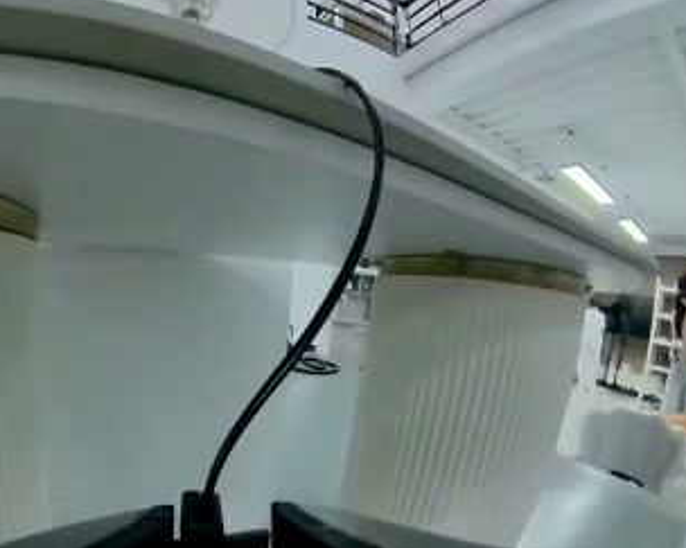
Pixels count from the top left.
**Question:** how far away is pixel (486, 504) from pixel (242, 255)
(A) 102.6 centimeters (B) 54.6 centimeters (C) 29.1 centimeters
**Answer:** B

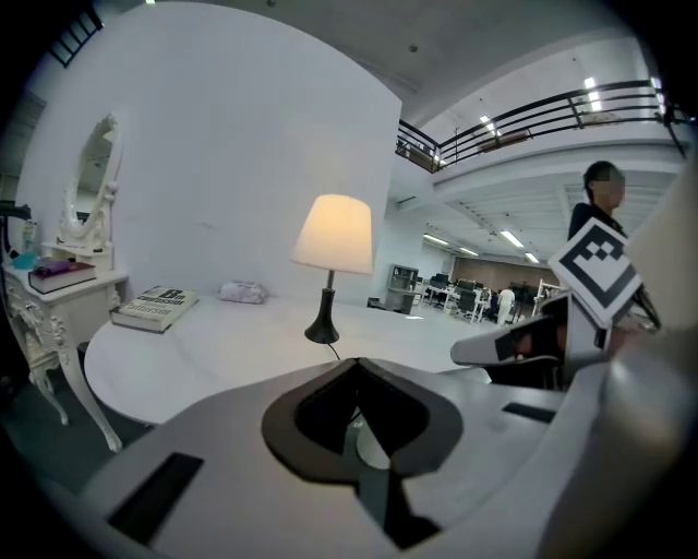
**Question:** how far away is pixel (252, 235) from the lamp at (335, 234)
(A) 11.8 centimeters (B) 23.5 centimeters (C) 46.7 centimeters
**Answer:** C

